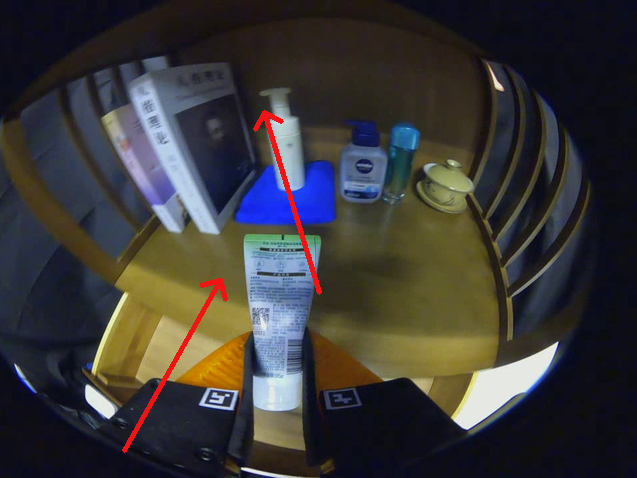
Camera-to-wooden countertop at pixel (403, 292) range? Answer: 8.7 inches
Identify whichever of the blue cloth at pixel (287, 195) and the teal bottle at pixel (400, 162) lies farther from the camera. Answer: The blue cloth
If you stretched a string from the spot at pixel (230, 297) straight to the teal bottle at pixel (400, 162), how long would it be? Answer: 11.2 inches
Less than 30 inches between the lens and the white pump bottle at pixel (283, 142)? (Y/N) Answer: Y
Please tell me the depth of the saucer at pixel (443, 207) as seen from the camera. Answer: 11.7 inches
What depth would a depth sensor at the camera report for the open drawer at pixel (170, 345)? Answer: 10.2 inches
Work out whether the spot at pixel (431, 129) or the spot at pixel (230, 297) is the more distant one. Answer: The spot at pixel (431, 129)
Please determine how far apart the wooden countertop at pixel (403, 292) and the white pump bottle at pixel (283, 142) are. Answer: 10.1 inches
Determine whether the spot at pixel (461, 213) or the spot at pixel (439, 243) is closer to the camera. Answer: The spot at pixel (439, 243)
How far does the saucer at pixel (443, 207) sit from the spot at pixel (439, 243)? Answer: 2.9 inches
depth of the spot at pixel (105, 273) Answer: 7.8 inches
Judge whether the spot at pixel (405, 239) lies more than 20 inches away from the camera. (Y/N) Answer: N
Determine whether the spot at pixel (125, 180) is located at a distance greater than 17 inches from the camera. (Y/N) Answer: N
